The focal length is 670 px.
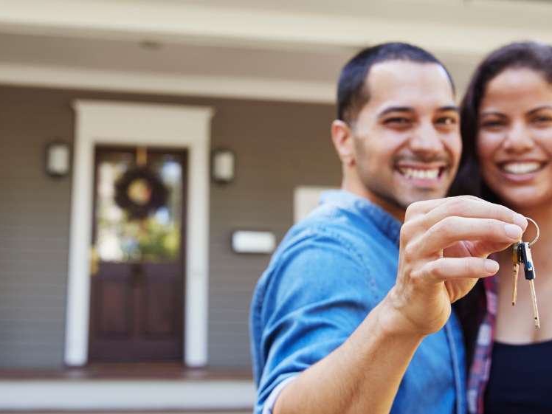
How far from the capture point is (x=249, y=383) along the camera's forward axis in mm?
4939

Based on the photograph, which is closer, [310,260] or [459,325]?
[310,260]

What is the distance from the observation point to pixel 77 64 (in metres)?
6.38

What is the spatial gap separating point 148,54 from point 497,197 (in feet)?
16.2

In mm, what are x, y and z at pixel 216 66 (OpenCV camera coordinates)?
(-563, -1343, 6406)

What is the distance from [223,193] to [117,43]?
1.71 m

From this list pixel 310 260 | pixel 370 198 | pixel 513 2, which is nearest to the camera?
pixel 310 260

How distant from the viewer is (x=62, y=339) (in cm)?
623

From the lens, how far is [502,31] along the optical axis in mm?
5231

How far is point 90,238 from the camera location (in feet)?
21.0

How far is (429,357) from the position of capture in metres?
1.24

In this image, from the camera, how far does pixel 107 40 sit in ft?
18.9

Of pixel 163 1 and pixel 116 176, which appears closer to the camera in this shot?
pixel 163 1

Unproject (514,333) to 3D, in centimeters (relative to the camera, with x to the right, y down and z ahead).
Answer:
(55, 29, 153)

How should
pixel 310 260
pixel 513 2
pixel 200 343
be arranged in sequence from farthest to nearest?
pixel 200 343 → pixel 513 2 → pixel 310 260

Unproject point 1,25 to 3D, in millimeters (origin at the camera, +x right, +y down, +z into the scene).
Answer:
(-1984, -1316, 4943)

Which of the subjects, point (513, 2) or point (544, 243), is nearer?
point (544, 243)

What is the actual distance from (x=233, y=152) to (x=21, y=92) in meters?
2.08

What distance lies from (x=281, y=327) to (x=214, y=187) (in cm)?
554

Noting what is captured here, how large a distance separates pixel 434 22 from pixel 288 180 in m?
2.26

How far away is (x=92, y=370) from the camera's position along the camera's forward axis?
5856 millimetres

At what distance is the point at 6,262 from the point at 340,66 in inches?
142

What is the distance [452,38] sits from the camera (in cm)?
519
